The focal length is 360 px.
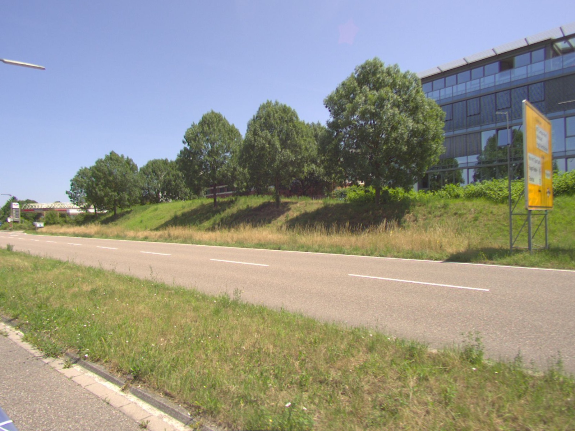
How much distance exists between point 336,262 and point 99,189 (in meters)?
53.0

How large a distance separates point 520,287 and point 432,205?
54.9 feet

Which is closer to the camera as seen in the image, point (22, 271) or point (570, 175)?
point (22, 271)

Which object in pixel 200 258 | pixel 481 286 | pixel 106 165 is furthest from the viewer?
pixel 106 165

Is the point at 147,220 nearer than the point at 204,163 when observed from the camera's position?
No

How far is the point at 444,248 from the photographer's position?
12722 mm

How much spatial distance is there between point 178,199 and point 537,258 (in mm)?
56977

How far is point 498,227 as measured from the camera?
19.7 m

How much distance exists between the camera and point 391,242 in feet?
47.7

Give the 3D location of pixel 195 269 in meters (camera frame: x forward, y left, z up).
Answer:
(10.87, 2.84, -1.63)

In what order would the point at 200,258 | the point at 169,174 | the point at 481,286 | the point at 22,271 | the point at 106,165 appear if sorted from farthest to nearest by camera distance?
the point at 169,174
the point at 106,165
the point at 200,258
the point at 22,271
the point at 481,286

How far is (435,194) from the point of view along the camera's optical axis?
2787 cm

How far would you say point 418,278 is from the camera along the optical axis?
27.1 ft

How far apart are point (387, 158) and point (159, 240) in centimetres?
1675

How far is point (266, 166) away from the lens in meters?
30.0

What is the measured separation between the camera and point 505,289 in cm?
724

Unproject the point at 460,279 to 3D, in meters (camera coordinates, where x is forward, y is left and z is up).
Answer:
(8.35, -3.84, -1.40)

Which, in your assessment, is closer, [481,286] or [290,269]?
[481,286]

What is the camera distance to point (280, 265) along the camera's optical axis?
1144 cm

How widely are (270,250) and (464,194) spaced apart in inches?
635

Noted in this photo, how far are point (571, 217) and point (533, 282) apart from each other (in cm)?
1378

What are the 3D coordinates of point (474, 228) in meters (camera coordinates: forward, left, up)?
(20.32, -10.07, -0.66)

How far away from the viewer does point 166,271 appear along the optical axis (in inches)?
428
